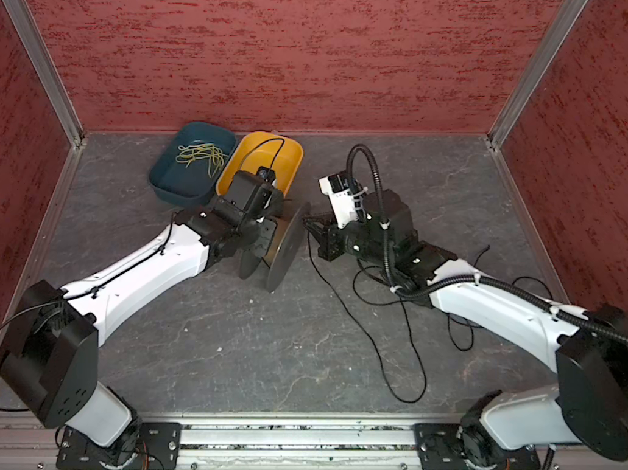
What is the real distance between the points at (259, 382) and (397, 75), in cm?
77.8
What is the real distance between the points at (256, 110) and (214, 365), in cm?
65.4
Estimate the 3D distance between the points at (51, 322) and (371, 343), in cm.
61.6
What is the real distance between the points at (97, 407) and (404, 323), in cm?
60.2
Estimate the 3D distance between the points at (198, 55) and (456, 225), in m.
0.744
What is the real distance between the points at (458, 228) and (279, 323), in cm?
49.4
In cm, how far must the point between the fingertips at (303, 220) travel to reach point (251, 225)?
11.6
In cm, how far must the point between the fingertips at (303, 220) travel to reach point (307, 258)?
19.1
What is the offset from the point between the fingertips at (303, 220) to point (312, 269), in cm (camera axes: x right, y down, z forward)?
3.1, 12.3, 14.5
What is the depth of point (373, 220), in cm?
65.5
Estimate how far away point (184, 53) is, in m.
1.065
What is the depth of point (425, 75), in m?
1.113
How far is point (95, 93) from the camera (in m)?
1.177
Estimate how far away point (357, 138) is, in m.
1.235
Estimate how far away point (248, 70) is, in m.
1.097
